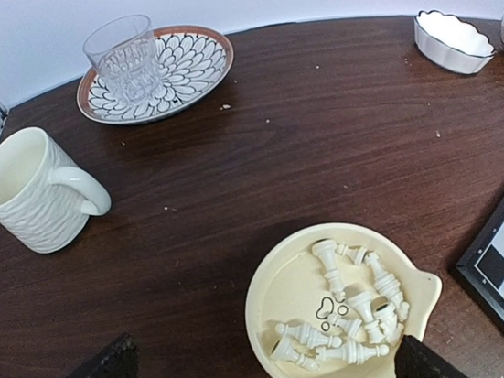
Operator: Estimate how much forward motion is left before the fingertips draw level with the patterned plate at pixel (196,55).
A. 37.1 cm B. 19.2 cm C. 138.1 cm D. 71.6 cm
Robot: A.
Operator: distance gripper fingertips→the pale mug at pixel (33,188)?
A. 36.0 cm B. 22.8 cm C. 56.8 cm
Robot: B.
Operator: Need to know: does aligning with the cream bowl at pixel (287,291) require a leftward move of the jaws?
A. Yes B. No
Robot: B.
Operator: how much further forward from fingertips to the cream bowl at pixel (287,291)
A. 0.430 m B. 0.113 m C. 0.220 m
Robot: B.
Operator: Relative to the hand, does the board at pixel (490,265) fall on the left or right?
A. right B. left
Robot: A.
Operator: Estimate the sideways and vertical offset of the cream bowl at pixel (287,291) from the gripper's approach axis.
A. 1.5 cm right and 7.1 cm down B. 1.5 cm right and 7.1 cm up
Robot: A.
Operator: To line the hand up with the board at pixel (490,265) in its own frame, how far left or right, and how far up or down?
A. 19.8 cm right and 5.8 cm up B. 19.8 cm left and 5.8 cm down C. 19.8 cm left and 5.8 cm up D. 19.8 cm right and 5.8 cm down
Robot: D.
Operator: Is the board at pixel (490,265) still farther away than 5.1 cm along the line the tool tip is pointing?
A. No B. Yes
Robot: B.
